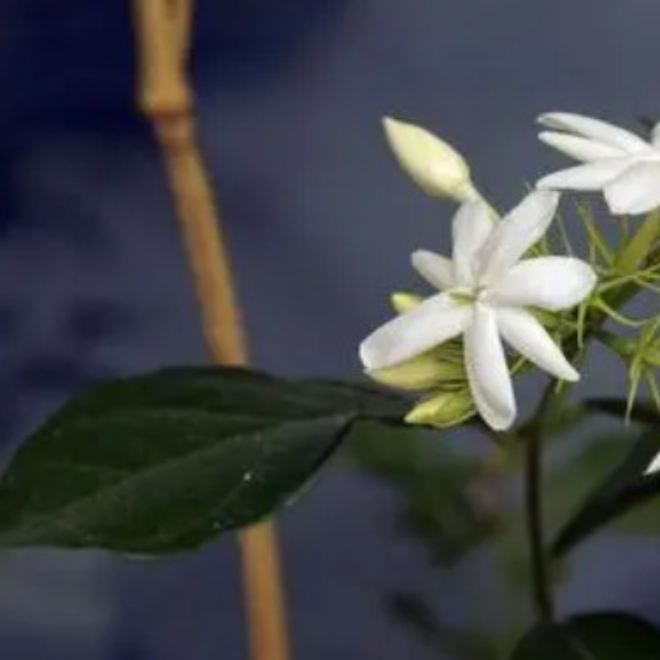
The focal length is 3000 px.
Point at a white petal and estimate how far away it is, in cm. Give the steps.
Location: (488, 371)
Edge pixels: (476, 306), (501, 429)
Apparent size = sqrt((501 - 476)^2 + (429 - 306)^2) = 126 px
True size ≈ 1.7 cm
Distance from the camera = focal length * true size / apparent size = 3000 * 1.7 / 126 = 40.5 cm
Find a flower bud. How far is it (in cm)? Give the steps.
Location: (430, 162)
Edge pixels: (385, 121), (473, 199)
Apparent size = sqrt((473 - 385)^2 + (199 - 121)^2) = 118 px
True size ≈ 1.6 cm
Distance from the camera = focal length * true size / apparent size = 3000 * 1.6 / 118 = 40.7 cm
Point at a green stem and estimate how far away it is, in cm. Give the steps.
Location: (538, 497)
Edge pixels: (538, 618), (553, 380)
Apparent size = sqrt((553 - 538)^2 + (618 - 380)^2) = 238 px
True size ≈ 4.0 cm
Distance from the camera = focal length * true size / apparent size = 3000 * 4.0 / 238 = 50.4 cm
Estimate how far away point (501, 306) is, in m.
0.402
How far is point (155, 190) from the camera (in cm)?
61.1
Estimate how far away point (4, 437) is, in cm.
60.9
